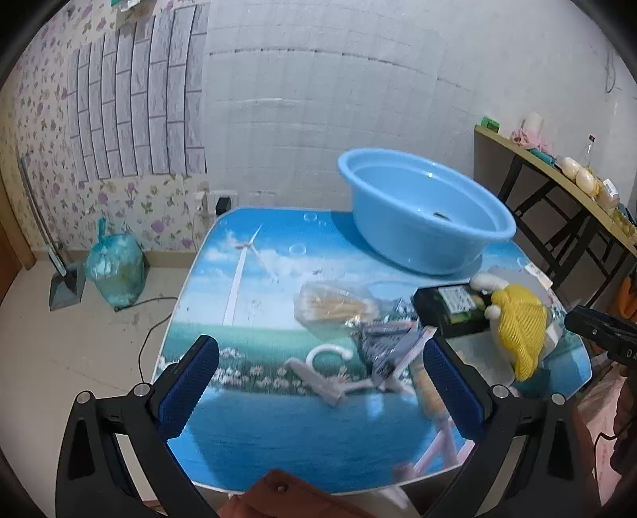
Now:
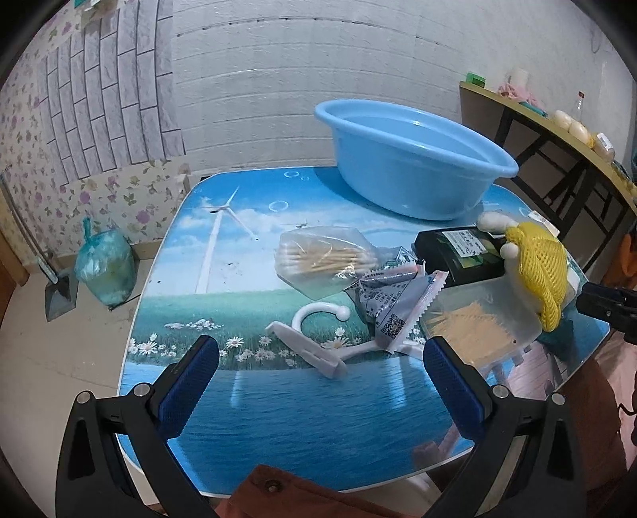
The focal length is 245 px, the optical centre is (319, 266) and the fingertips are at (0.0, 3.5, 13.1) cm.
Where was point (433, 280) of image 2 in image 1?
[423, 336]
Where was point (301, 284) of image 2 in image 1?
[315, 328]
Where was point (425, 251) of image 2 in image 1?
[421, 306]
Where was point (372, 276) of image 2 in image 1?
[373, 326]
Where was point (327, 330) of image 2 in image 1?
[333, 367]
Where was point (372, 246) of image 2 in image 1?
[376, 300]
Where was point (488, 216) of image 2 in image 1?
[481, 277]
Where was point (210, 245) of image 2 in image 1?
[235, 281]
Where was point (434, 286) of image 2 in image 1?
[422, 340]
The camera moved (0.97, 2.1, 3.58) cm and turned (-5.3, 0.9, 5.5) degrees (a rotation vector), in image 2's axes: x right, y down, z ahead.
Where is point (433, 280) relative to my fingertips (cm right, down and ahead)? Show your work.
Same point in image 1: (423, 336)
Lens distortion: too large to triangulate
Depth by eye ≈ 14.4 cm
Right of the camera ≈ 7.3 cm
Down from the camera ≈ 0.9 cm
From the fingertips = (right, down, depth) - fingertips = (7.3, 0.9, 14.4) - (0.0, 3.5, 13.1) = (7.3, -2.6, 1.3) cm
Between the fingers? no
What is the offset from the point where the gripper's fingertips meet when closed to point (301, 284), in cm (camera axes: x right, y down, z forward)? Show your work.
Same point in image 1: (315, 328)
Lens distortion: small
Without the rotation = (315, 328) rotated by (5.3, -0.9, -5.5) degrees = (316, 305)
Shift in y = 305 - 284 = 21 px
Pixels from centre = 305 - 266 = 39 px
Depth = (focal length · move down - pixels from centre · move ahead) / shift = (245 · 2.1 - 39 · 3.58) / 21 = (514.5 - 139.62) / 21 = 374.88 / 21 = 17.9 cm
Right of the camera = (x - centre x) · depth / focal length = (301 - 319) · 17.9 / 245 = -1.3 cm
Down from the camera = (y - centre y) · depth / focal length = (284 - 266) · 17.9 / 245 = 1.3 cm
From the fingertips = (right, down, depth) - fingertips = (-1.3, 1.3, 17.9) - (0.0, 3.5, 13.1) = (-1.3, -2.2, 4.8) cm
Between the fingers? no
